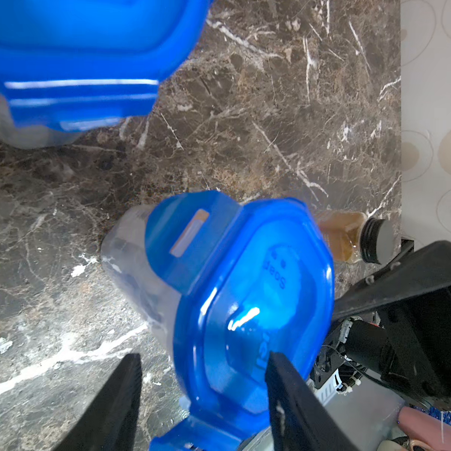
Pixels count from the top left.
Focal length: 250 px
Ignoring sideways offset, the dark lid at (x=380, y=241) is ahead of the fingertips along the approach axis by fourteen centimetres.
